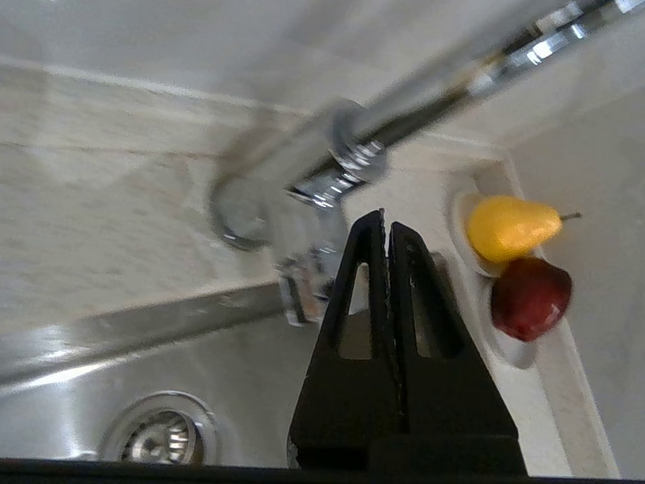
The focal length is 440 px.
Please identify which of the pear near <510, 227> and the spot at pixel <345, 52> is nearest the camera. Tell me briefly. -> The spot at pixel <345, 52>.
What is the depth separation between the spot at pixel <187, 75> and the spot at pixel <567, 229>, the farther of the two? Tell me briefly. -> It's 0.273 metres deeper.
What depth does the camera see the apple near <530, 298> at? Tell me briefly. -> About 0.431 metres from the camera.
